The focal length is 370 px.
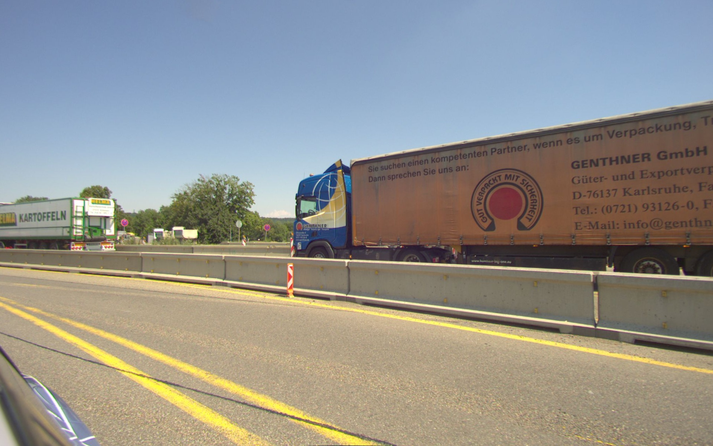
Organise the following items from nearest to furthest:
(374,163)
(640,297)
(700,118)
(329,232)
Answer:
(640,297), (700,118), (374,163), (329,232)

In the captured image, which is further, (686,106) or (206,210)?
(206,210)

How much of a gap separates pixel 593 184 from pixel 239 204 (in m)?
77.3

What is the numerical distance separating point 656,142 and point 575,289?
5.56 metres

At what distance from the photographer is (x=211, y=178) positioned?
77994 mm

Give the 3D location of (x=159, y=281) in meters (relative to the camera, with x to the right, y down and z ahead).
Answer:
(-5.63, 1.71, 10.88)

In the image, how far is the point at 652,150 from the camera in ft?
26.6

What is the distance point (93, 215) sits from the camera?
70.7ft

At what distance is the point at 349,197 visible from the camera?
41.9 feet

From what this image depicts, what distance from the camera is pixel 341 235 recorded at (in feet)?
42.2

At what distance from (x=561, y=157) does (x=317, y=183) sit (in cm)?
786

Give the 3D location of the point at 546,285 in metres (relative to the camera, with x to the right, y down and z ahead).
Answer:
(2.65, 0.85, 5.03)

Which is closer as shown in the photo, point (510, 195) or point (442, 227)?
point (510, 195)

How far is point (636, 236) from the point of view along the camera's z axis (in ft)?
26.9

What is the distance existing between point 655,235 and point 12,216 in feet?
111

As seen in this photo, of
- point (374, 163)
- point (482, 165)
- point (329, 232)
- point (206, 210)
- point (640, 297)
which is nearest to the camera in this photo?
point (640, 297)

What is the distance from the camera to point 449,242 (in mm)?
10726

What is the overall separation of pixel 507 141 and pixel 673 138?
11.0 ft

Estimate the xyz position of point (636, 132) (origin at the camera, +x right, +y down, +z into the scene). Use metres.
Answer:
(6.40, -1.93, 8.30)

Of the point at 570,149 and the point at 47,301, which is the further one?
the point at 570,149

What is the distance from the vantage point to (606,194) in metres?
8.55

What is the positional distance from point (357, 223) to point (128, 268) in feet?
24.9

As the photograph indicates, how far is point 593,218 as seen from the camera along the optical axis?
8.67 metres
